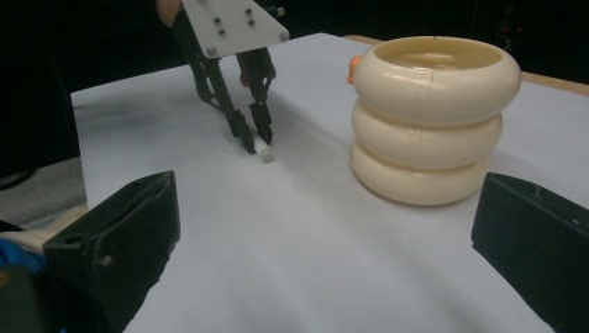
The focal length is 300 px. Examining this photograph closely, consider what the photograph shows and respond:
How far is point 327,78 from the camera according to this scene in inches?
17.73

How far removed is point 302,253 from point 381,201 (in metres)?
0.076

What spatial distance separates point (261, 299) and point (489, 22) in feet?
4.749

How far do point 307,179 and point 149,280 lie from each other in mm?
194

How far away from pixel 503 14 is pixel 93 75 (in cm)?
143.8

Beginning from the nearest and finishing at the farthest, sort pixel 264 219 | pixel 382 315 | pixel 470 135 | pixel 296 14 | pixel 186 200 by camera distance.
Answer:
pixel 382 315 → pixel 470 135 → pixel 264 219 → pixel 186 200 → pixel 296 14

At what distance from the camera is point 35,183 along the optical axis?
46.48 inches

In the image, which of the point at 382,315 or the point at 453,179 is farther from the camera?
the point at 453,179

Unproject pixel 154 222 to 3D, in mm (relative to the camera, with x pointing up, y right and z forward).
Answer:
(-14, -34, 73)

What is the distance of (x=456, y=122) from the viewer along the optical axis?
18.2cm

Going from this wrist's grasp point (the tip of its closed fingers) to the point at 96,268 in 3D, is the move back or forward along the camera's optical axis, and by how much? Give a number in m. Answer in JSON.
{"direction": "back", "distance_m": 0.057}

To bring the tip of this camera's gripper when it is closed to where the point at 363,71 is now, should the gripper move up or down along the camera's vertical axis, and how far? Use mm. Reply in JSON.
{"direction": "up", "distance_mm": 69}

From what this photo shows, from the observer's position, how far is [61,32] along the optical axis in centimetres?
29.9

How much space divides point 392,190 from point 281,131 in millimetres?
151

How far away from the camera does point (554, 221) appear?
0.067 m

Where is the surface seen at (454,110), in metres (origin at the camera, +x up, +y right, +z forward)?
(0.033, 0.094, 0.176)

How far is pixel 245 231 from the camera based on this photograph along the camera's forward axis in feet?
0.712

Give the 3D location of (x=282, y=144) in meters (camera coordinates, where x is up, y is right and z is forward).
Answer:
(0.021, -0.011, 0.306)

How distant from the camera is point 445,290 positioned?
0.556 feet

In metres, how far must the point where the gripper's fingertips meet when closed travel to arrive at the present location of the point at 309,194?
0.132

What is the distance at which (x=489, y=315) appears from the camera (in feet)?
0.514

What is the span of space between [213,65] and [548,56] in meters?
1.363

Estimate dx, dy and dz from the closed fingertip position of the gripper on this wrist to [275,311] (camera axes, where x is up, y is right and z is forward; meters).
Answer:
(-0.074, -0.019, 0.054)

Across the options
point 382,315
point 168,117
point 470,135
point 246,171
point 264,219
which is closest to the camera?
point 382,315

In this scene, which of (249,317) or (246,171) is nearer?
(249,317)

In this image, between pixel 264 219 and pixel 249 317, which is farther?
pixel 264 219

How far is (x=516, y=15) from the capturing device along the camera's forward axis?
1.145 metres
